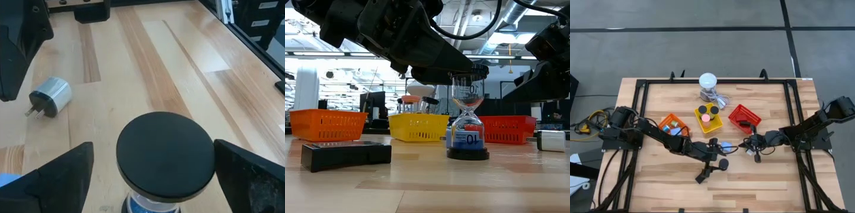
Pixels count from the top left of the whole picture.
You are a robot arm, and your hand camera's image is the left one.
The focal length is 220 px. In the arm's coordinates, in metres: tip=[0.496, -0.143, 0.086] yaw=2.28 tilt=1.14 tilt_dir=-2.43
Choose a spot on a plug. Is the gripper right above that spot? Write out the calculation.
Plug: at (49, 96)
Going straight down, the gripper lands at: (155, 151)
Offset right in the image ≈ -0.097 m
Offset up in the image ≈ 0.105 m
Image right, in the arm's axes = (cos(yaw), sin(yaw)) = (cos(2.28), sin(2.28)) = (-0.651, 0.759)
Image up, in the arm's axes = (-sin(yaw), cos(yaw)) = (-0.759, -0.651)
Move = offset right * image right + offset up * image up = -0.097 * (-0.651, 0.759) + 0.105 * (-0.759, -0.651) = (-0.017, -0.142) m
Goal = tip + move = (0.496, -0.143) + (-0.017, -0.142) = (0.479, -0.285) m
Length of the move = sqrt((-0.017)^2 + (-0.142)^2) = 0.143 m
Lined up (within 0.02 m)? 0.143 >= 0.02, so no
